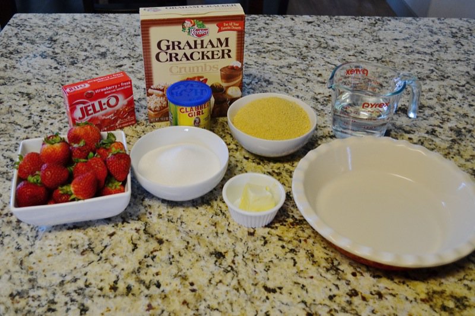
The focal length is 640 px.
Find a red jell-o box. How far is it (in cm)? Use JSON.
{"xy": [101, 102], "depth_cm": 84.8}
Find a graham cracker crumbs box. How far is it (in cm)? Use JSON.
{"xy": [192, 53], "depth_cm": 85.7}
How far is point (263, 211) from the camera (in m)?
0.733
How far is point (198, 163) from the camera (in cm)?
79.0
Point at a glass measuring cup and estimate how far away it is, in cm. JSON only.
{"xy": [368, 97], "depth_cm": 83.3}
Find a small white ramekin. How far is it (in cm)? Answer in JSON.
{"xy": [237, 191], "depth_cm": 77.3}
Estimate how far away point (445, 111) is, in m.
0.956
